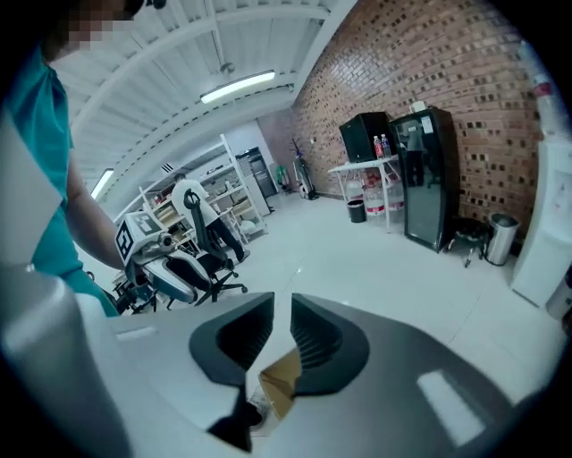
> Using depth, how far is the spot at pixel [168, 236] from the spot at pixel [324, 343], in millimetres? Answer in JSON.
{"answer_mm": 300}
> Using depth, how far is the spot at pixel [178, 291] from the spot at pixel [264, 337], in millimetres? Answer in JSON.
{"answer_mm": 179}
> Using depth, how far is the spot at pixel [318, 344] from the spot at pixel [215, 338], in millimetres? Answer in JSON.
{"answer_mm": 61}
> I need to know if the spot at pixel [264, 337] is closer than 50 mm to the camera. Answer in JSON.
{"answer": false}
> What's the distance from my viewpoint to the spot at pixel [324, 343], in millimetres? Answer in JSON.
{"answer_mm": 62}
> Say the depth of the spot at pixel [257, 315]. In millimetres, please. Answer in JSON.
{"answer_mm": 80}
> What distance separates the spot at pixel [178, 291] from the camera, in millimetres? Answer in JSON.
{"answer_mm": 169}
